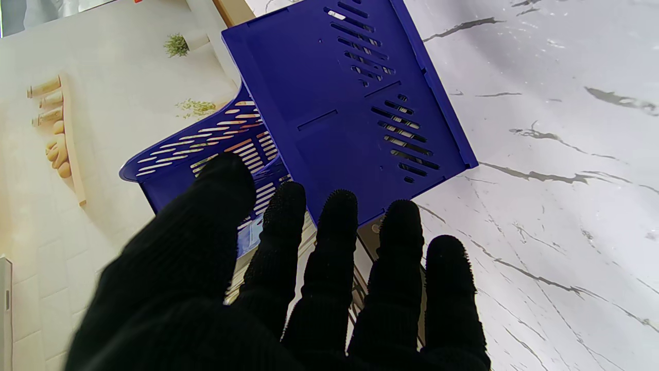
Along the camera's viewing axis, the spot at pixel x=540, y=199 is 0.17 m out.
Checking the spot at pixel x=443, y=62 against the spot at pixel x=219, y=63, the farther from the camera turns out to be the spot at pixel x=219, y=63.
The distance from the spot at pixel x=544, y=112 to the spot at pixel x=120, y=119 is 0.86 m.
The spot at pixel x=120, y=119 has a depth from the camera of 0.72 m.
The spot at pixel x=544, y=112 lies at roughly 0.15 m from the camera.
Looking at the spot at pixel x=75, y=293 and the spot at pixel x=332, y=15, the camera sits closer to the spot at pixel x=332, y=15.
The estimated distance from the spot at pixel x=75, y=293 to the spot at pixel x=443, y=62 is 0.73 m.
